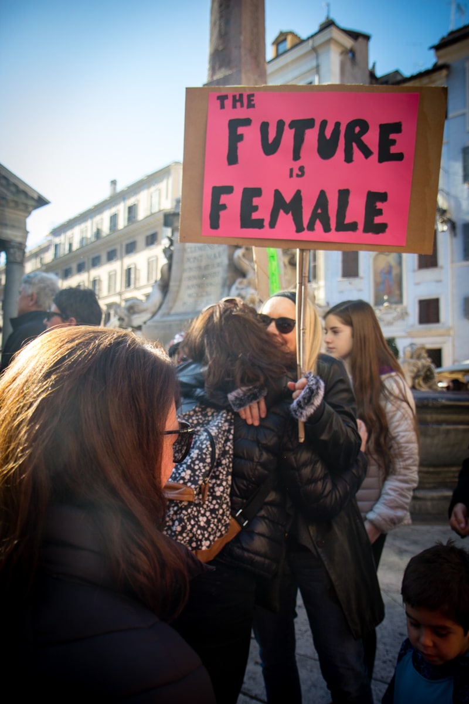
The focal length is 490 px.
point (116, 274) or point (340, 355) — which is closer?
point (340, 355)

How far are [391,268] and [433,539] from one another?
81.3 ft

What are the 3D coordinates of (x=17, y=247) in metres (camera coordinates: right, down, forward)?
(-8.94, -4.31, 20.19)

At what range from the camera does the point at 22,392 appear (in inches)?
34.4

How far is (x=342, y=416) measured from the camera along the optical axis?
187cm

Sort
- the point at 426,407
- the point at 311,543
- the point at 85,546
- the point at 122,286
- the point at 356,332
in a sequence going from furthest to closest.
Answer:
the point at 122,286, the point at 426,407, the point at 356,332, the point at 311,543, the point at 85,546

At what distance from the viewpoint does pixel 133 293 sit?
4331 cm

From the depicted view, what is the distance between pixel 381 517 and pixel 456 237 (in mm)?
26320

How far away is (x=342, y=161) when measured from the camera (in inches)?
77.5

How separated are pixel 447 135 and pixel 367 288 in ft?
29.9

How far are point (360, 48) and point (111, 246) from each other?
2720 cm

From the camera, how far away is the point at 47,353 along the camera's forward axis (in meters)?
0.92

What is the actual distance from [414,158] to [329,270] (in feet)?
86.0

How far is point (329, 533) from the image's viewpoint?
1.80 metres

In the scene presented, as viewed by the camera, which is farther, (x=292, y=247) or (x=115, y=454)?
(x=292, y=247)

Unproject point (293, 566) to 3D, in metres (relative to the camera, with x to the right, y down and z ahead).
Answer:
(0.22, 0.81, 1.86)

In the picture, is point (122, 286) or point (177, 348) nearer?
point (177, 348)

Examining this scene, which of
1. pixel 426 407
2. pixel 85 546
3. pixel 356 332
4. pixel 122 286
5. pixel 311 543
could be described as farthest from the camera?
pixel 122 286

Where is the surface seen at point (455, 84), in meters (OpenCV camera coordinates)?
(12.01, -14.53, 26.70)

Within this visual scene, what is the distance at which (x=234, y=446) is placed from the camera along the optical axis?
1665mm

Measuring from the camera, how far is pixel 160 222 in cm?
4081

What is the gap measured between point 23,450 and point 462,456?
4632 mm

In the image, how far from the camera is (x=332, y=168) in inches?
77.8
